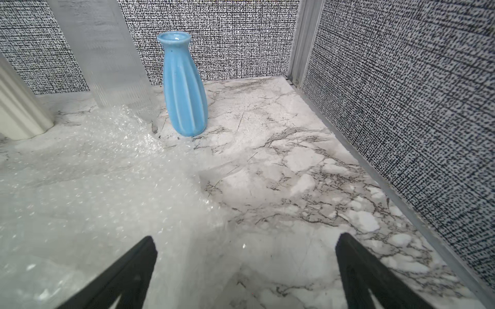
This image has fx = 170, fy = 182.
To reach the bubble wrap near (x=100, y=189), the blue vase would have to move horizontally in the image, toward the left.
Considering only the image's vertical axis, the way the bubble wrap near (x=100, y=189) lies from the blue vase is down.
